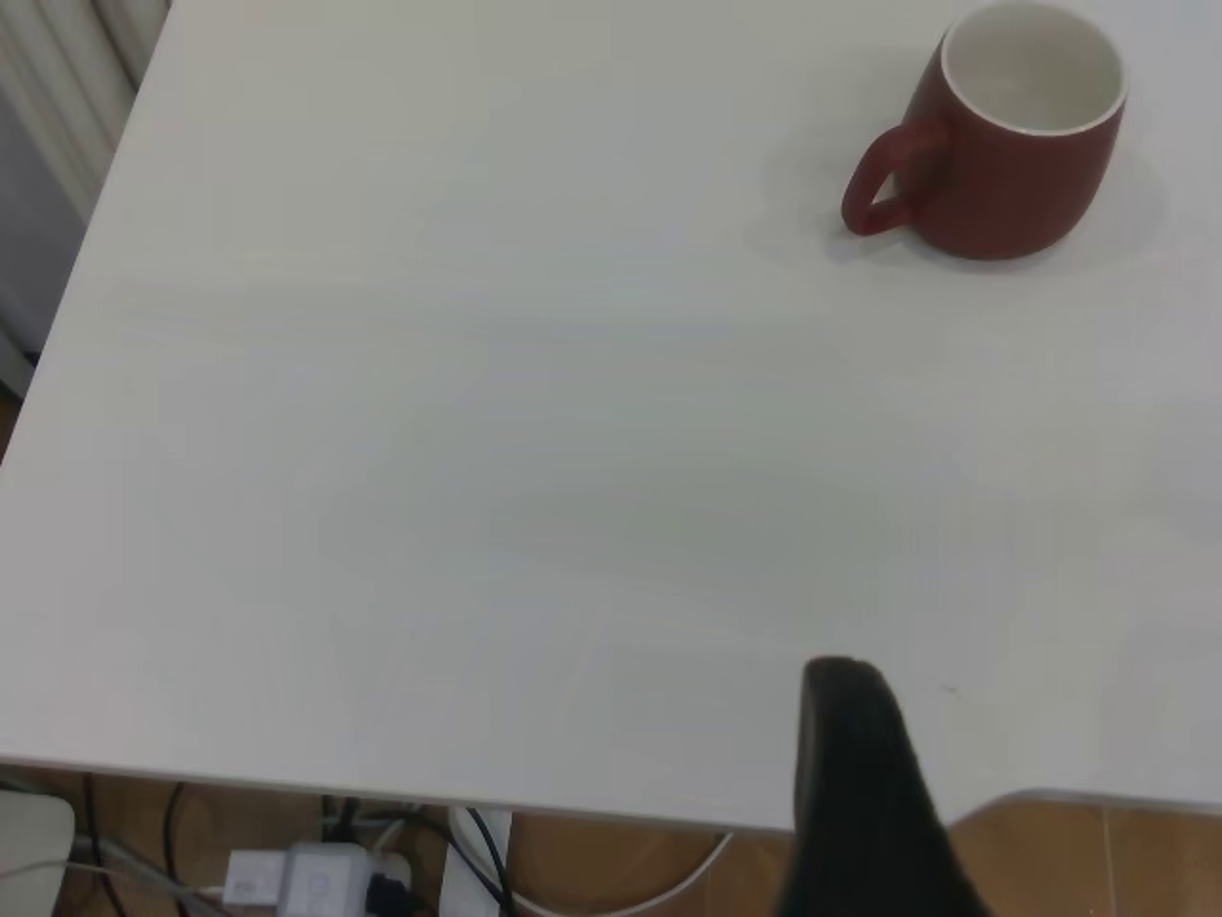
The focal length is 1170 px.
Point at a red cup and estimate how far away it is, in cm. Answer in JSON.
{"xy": [1012, 144], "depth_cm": 49.2}
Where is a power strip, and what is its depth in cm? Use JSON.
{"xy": [316, 883], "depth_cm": 125.4}
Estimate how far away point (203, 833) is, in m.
1.397
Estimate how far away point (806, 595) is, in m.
0.487
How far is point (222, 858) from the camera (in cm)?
138.2
